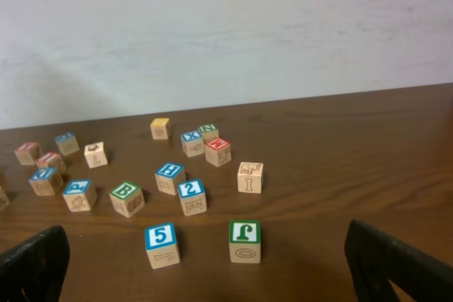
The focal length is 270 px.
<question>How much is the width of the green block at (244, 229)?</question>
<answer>Approx. 3.0 centimetres.</answer>
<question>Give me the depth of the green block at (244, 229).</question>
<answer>Approx. 27.2 centimetres.</answer>
